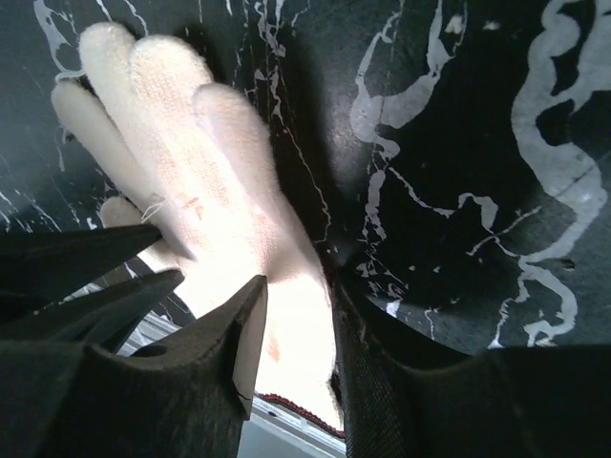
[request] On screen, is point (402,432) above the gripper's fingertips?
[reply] no
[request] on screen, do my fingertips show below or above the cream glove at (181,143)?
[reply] below
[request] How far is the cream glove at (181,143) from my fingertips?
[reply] 68 millimetres
